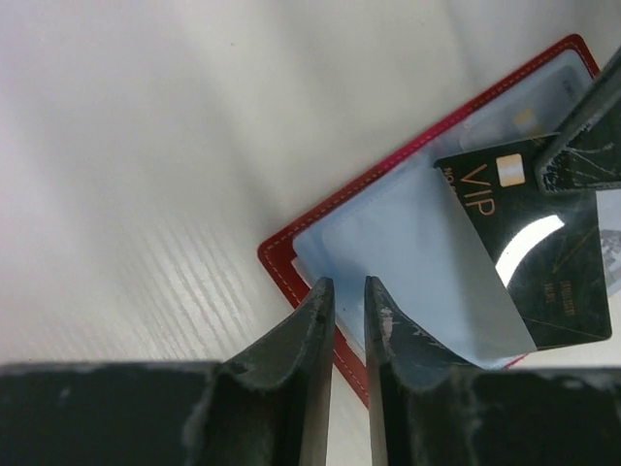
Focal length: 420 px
depth at the spot at pixel (334,52): 160 mm.
the spot at pixel (573,20) distance to camera: 164 mm.
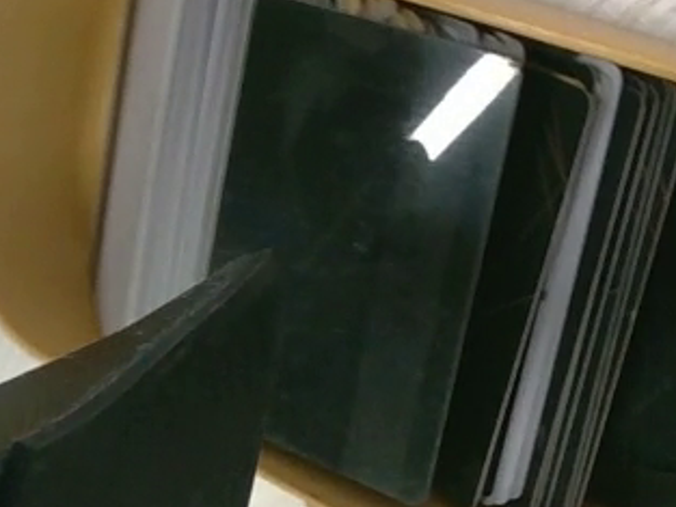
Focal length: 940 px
depth at the spot at pixel (111,180): 220 mm.
the spot at pixel (409,473) distance to camera: 177 mm.
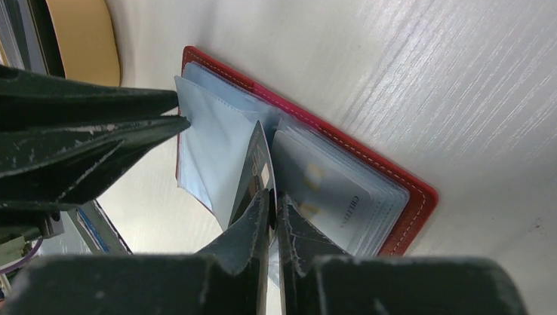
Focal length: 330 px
depth at the spot at pixel (338,76): 136 mm.
the spot at pixel (357,117) distance to camera: 135 mm.
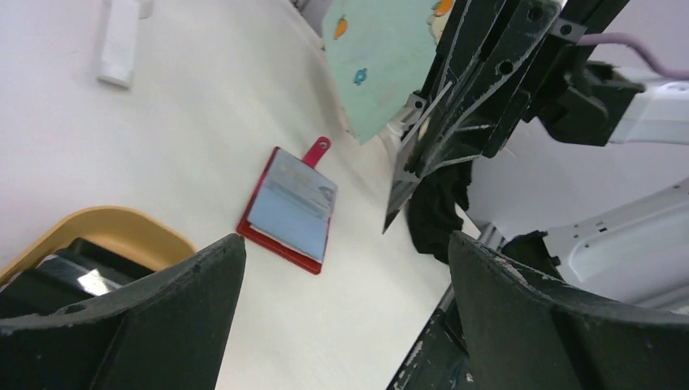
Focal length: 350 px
depth at the spot at pixel (309,284): 376 mm.
the spot at pixel (648,23) distance to camera: 570 mm.
